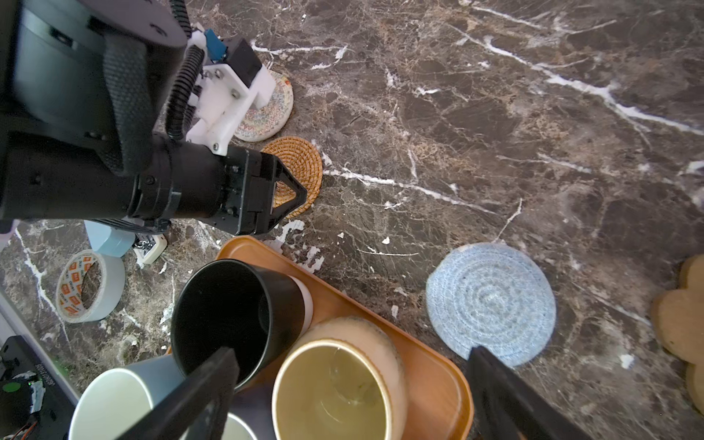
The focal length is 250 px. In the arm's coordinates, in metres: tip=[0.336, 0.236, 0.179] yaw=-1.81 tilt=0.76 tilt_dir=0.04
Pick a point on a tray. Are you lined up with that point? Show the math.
Tray: at (430, 365)
Spot straight below the gripper: (390, 315)
Offset right in the image ≈ 0.036 m
Offset up in the image ≈ -0.042 m
Image right, in the arm's axes = (cos(yaw), sin(yaw)) = (cos(-1.81), sin(-1.81)) = (-0.237, -0.972)
Image up, in the arm's axes = (-sin(yaw), cos(yaw)) = (0.972, -0.237)
Move = offset right × image right + offset up × image up = 0.036 × (-0.237, -0.972) + (-0.042) × (0.972, -0.237) = (-0.049, -0.025) m
New position = tip + move = (0.336, 0.236) + (-0.049, -0.025) = (0.287, 0.211) m
Distance to move = √((-0.049)² + (-0.025)²) = 0.055 m
Lined up (within 0.02 m)? 0.055 ≥ 0.02, so no
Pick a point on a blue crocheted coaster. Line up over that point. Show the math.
Blue crocheted coaster: at (491, 301)
Spot straight below the gripper: (390, 315)
Offset right in the image ≈ 0.094 m
Offset up in the image ≈ 0.014 m
Image right, in the arm's axes = (cos(yaw), sin(yaw)) = (cos(-1.81), sin(-1.81)) = (-0.237, -0.972)
Image up, in the arm's axes = (-sin(yaw), cos(yaw)) = (0.972, -0.237)
Move = offset right × image right + offset up × image up = 0.094 × (-0.237, -0.972) + 0.014 × (0.972, -0.237) = (-0.009, -0.095) m
New position = tip + move = (0.336, 0.236) + (-0.009, -0.095) = (0.327, 0.141) m
Distance to move = √((-0.009)² + (-0.095)²) = 0.095 m
Lined up already (within 0.02 m)? 0.095 ≥ 0.02, so no
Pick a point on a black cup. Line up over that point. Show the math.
Black cup: at (225, 316)
Spot straight below the gripper: (390, 315)
Offset right in the image ≈ -0.151 m
Offset up in the image ≈ 0.002 m
Image right, in the arm's axes = (cos(yaw), sin(yaw)) = (cos(-1.81), sin(-1.81)) = (-0.237, -0.972)
Image up, in the arm's axes = (-sin(yaw), cos(yaw)) = (0.972, -0.237)
Move = offset right × image right + offset up × image up = -0.151 × (-0.237, -0.972) + 0.002 × (0.972, -0.237) = (0.038, 0.146) m
New position = tip + move = (0.336, 0.236) + (0.038, 0.146) = (0.374, 0.382) m
Distance to move = √(0.038² + 0.146²) = 0.151 m
Lined up already (within 0.02 m)? 0.151 ≥ 0.02, so no
